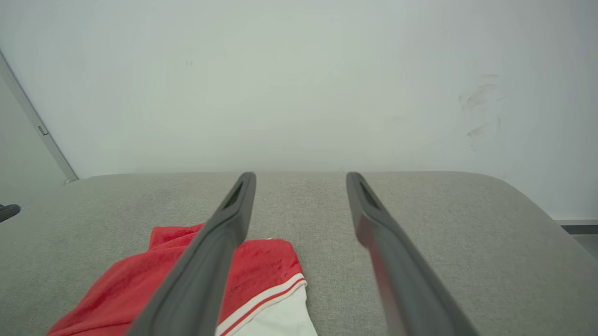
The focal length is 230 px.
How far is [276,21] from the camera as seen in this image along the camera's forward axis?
0.536 m

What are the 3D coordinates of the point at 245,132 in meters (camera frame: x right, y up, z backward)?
(-0.156, 0.097, -0.682)

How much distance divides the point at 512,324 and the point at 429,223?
0.147m

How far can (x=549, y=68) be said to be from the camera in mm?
497

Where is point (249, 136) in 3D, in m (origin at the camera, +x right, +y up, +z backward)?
(-0.147, 0.087, -0.687)

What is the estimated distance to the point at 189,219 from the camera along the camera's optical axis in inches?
15.38

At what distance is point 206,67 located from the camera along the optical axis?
23.94 inches

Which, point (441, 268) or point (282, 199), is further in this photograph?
point (282, 199)

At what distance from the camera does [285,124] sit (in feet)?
2.142

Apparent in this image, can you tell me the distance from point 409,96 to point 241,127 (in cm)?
46.8

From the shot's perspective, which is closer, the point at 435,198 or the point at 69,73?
the point at 435,198

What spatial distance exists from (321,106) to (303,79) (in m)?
0.084

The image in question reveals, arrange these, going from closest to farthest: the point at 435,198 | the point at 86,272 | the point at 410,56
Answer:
1. the point at 86,272
2. the point at 435,198
3. the point at 410,56

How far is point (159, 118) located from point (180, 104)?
0.311 ft

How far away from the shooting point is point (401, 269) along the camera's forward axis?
65mm

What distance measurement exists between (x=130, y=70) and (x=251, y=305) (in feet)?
2.370

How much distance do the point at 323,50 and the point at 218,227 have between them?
56.9cm

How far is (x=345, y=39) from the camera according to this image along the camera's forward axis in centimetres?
53.5

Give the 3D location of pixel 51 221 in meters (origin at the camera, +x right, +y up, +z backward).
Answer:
(-0.496, -0.114, -0.429)

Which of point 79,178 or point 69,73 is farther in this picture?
point 79,178

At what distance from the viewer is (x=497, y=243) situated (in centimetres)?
30.5

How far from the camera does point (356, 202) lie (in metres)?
0.090

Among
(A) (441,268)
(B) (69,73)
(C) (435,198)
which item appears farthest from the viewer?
(B) (69,73)
